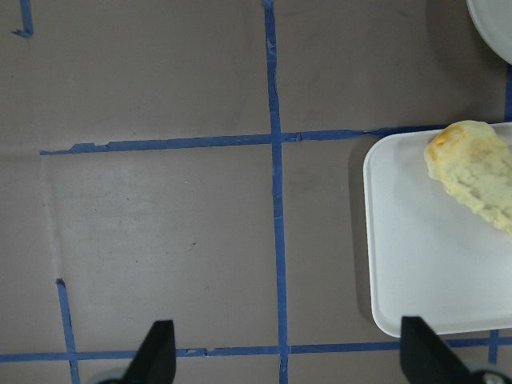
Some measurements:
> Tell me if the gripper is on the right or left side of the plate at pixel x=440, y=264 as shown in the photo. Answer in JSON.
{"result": "left"}
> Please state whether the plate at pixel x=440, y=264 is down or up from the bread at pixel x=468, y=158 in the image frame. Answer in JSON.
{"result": "down"}
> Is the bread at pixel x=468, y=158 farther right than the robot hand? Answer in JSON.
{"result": true}
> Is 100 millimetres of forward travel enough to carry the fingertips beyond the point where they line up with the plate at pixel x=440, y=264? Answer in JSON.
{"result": false}
